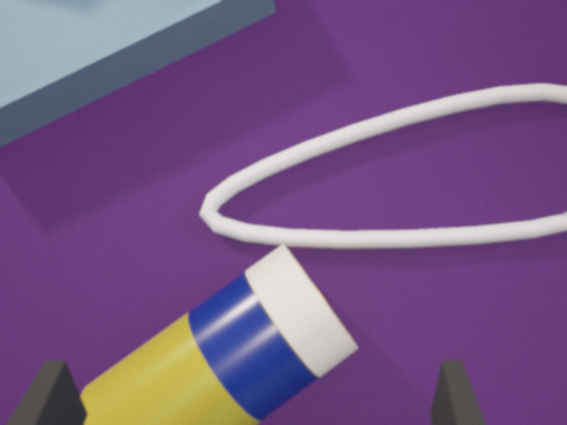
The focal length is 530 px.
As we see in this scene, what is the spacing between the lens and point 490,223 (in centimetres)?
15.2

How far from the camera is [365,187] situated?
0.517 ft

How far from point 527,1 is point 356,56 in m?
0.057

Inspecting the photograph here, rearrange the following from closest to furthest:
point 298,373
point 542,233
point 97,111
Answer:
point 298,373 < point 542,233 < point 97,111

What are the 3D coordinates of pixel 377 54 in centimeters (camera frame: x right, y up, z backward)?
(3.0, 5.0, -16.4)

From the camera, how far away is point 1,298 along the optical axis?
0.161 m

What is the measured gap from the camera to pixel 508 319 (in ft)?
0.484

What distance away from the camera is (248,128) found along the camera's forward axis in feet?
0.537

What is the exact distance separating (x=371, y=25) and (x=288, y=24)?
2.6cm

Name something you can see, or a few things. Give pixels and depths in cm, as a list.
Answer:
- battery (227,354): 12.0 cm

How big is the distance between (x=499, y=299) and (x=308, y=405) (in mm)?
62

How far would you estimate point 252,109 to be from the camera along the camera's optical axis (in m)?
0.165

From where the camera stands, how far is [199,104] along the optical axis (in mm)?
166

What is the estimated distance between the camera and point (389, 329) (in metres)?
0.150

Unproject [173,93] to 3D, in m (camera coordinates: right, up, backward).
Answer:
(-0.034, 0.037, -0.168)

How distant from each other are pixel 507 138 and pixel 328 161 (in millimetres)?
55

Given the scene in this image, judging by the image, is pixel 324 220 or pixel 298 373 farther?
pixel 324 220
